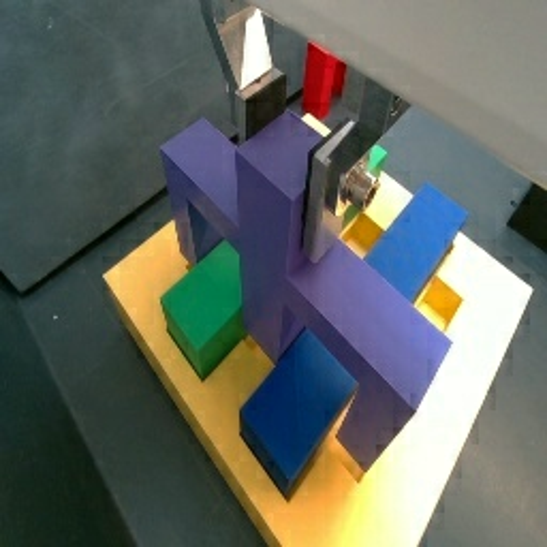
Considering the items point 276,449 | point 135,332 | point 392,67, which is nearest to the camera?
point 392,67

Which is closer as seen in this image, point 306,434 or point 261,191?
point 261,191

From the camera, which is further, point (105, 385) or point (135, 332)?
point (105, 385)

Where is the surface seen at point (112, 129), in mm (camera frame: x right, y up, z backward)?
(-151, 108, -325)

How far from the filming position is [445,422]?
0.668 feet

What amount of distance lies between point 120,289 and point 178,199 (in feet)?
0.263

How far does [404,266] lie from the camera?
22.3cm

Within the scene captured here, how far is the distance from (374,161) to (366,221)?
38 mm

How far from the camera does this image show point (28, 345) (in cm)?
25.8

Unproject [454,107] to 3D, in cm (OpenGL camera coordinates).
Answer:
(3.5, 2.4, -6.3)

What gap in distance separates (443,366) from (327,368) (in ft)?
0.297

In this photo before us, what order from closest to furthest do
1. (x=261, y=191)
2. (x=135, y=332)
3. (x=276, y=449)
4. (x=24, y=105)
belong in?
(x=261, y=191) < (x=276, y=449) < (x=135, y=332) < (x=24, y=105)

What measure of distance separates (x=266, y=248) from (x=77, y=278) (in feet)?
0.786

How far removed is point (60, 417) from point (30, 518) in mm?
92

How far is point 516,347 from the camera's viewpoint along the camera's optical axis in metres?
0.291

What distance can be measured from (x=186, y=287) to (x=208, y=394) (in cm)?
5.1

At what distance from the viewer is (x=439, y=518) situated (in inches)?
8.96

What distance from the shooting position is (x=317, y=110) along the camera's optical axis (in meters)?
0.425

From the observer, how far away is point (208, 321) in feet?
0.635

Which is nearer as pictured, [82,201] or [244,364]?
[244,364]

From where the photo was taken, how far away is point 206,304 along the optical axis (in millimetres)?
199

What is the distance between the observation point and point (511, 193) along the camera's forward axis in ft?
1.261

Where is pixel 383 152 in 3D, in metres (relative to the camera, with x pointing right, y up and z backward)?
(0.097, 0.077, -0.277)
